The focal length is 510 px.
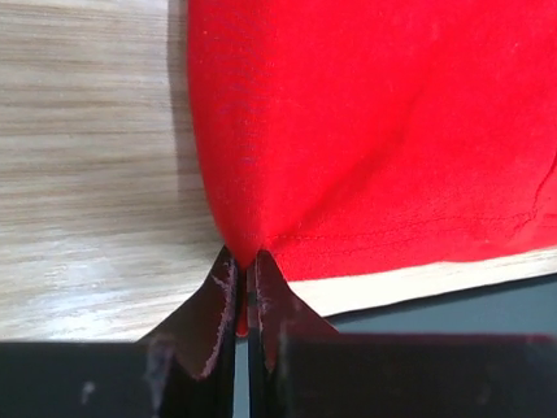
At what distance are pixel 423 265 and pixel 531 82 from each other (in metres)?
0.07

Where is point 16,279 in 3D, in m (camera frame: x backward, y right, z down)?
(-0.124, -0.065, 0.018)

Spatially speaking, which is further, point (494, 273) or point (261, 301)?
point (494, 273)

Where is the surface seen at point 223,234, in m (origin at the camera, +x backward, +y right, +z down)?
(-0.140, -0.015, 0.007)

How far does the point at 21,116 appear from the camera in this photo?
10.5 cm

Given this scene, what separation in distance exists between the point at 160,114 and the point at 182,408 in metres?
0.09

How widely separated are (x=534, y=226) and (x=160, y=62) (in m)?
0.15

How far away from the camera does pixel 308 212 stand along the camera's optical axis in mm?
149

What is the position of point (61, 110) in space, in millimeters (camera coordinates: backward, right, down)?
(-108, -47, -21)

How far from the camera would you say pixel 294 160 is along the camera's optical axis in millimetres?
137

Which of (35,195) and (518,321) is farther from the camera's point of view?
(518,321)

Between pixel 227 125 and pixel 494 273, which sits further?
pixel 494 273

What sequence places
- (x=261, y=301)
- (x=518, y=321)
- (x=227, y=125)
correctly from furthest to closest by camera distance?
(x=518, y=321)
(x=227, y=125)
(x=261, y=301)

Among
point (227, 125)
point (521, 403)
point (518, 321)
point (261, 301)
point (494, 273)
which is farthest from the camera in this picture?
point (518, 321)

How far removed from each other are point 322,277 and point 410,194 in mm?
38

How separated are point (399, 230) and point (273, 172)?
5.4cm

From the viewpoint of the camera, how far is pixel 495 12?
0.14m

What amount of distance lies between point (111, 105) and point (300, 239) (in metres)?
0.07

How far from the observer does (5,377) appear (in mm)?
32

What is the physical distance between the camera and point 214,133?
0.12m

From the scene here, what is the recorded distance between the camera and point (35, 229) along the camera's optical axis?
0.392 ft

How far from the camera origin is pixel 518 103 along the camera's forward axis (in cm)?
16.4

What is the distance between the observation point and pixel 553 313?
25.7 cm
